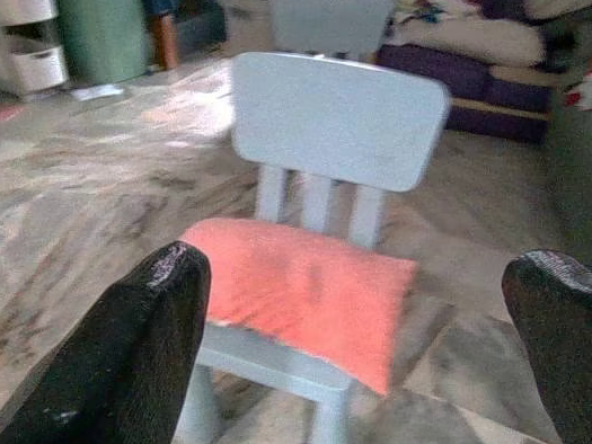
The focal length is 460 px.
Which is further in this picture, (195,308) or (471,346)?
(471,346)

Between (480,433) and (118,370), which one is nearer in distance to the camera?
(118,370)

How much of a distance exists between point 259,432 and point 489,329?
0.61m

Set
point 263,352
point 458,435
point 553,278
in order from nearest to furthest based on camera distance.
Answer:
1. point 553,278
2. point 263,352
3. point 458,435

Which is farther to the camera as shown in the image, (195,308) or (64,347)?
(195,308)

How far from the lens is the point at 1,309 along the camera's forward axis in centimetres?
113.5

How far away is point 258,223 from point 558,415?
0.77 m

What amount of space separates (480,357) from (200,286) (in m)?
1.08

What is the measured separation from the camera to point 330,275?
0.70 meters

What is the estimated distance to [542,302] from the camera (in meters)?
0.08

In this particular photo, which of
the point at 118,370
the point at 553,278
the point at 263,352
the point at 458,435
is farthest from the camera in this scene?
the point at 458,435

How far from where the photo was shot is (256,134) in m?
0.80

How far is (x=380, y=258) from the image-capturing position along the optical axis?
76.7 centimetres

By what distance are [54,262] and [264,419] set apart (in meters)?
0.75

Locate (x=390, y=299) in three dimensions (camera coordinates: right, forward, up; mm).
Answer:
(143, 679, -116)

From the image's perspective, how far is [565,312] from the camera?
76 mm

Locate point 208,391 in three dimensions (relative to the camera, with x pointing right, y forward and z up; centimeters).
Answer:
(-15.1, 79.7, -29.4)

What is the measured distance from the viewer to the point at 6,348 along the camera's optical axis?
1041mm

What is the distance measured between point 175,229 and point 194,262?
4.486 ft

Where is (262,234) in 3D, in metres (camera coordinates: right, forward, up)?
(-0.056, 0.788, -0.023)

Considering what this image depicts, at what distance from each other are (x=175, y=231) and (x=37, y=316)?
1.401ft

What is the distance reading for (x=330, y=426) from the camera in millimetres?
686

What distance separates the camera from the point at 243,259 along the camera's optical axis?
2.392 feet
